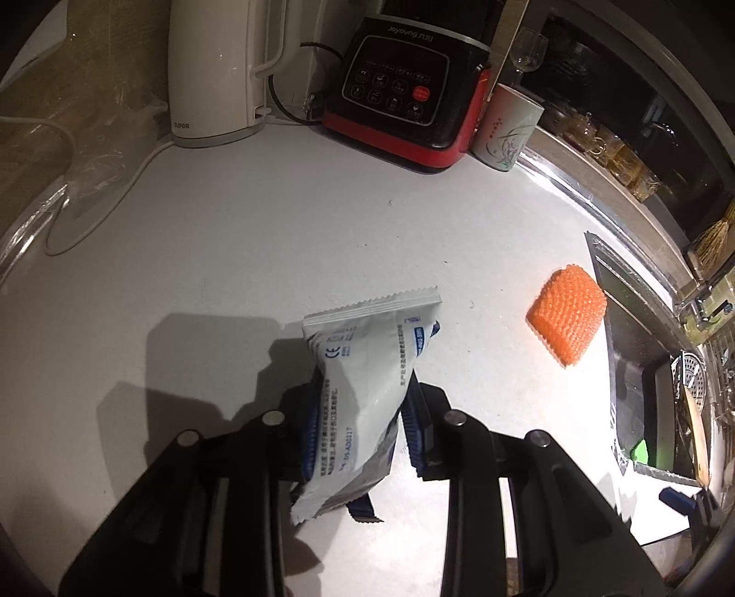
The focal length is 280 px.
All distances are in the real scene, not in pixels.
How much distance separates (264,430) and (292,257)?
164 millimetres

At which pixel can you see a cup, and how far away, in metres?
(505, 128), 0.335 metres

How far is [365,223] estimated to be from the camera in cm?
25.4

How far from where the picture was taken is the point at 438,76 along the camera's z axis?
23.6 centimetres

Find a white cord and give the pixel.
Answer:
(108, 217)

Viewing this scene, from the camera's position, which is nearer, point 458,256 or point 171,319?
point 171,319

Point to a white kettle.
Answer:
(215, 69)

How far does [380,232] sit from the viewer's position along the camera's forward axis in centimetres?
25.1

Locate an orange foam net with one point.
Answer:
(567,316)

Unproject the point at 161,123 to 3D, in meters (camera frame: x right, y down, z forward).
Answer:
(-0.276, -0.241, 0.256)

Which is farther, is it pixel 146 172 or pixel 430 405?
pixel 146 172

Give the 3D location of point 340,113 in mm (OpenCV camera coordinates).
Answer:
(-29, -242, 310)

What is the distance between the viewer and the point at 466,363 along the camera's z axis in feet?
0.635

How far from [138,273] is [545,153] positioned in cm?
64.1

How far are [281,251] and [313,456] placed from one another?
6.92 inches

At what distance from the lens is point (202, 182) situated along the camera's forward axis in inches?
9.95

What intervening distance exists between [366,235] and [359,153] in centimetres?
15.8

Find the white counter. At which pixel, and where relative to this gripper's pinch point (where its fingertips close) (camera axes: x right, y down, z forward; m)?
[239, 239], offset (-0.102, -0.084, 0.087)

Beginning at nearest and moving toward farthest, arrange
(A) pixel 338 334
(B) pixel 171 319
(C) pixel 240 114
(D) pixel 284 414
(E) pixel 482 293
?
(D) pixel 284 414 → (A) pixel 338 334 → (B) pixel 171 319 → (E) pixel 482 293 → (C) pixel 240 114

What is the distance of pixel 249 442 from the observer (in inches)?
2.59

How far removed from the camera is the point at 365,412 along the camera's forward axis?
3.29 inches

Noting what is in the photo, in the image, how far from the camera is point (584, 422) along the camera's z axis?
0.179 m
